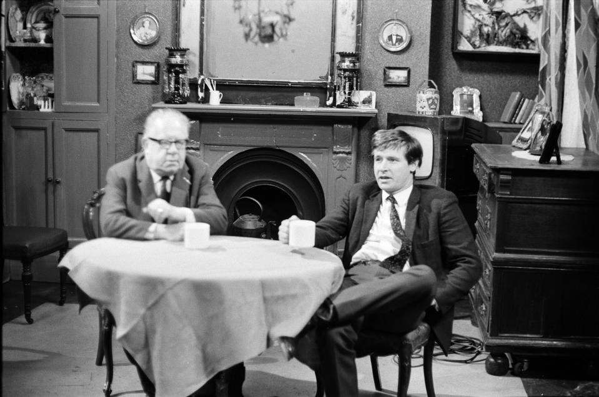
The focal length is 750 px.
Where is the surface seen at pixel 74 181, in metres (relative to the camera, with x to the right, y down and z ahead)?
(-1.65, -0.12, 5.51)

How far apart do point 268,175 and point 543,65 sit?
2095 mm

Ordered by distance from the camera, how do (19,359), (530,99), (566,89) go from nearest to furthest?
(19,359), (566,89), (530,99)

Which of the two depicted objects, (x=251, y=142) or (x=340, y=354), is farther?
(x=251, y=142)

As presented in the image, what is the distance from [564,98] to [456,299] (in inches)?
86.6

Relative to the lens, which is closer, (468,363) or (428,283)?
(428,283)

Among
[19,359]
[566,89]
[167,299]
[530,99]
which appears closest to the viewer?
[167,299]

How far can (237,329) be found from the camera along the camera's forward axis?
2.59m

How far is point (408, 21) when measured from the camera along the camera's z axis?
17.8ft

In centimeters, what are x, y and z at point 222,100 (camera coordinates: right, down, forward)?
(-56, -72, 550)

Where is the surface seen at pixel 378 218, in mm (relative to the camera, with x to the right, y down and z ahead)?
(350, 89, 3318)

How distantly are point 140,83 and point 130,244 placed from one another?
2.93m

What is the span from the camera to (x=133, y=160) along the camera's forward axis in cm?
297

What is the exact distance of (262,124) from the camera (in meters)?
5.39

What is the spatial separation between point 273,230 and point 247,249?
309cm

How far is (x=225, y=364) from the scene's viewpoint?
2652 mm

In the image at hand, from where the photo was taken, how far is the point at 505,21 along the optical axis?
5.83m

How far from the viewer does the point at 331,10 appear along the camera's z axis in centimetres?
539

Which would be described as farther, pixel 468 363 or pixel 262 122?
pixel 262 122

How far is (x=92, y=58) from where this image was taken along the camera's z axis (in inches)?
213

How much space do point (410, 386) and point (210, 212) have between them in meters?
1.48

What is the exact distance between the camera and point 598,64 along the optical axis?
14.8 ft

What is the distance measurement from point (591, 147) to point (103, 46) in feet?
11.0
